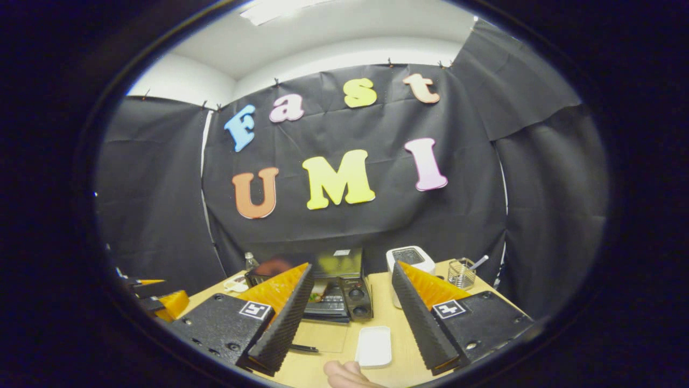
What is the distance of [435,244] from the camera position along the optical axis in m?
0.765

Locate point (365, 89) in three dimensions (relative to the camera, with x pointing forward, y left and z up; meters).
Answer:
(0.838, -0.117, 0.733)

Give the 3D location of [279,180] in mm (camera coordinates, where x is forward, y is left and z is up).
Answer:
(885, 360, 107)

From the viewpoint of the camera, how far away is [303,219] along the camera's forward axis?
33.58 inches

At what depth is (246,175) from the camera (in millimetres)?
889

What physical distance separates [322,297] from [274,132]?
98.7 cm

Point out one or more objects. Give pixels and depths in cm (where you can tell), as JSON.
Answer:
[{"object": "empty white tray", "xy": [374, 347]}, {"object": "worktop", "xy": [387, 312], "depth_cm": 41.7}, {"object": "oven", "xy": [337, 294]}]

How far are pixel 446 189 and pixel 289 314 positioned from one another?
88.0 centimetres

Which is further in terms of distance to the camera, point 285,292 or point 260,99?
point 260,99

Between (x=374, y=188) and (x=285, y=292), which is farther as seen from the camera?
(x=374, y=188)

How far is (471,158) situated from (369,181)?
0.587 m

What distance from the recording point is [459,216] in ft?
2.444

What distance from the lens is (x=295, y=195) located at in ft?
2.852

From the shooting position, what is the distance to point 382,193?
81.8cm

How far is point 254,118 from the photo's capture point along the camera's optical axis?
911 mm

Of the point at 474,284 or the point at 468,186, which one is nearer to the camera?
the point at 474,284

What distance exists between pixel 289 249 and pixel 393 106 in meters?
1.049

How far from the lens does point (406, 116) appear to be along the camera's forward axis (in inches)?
31.37
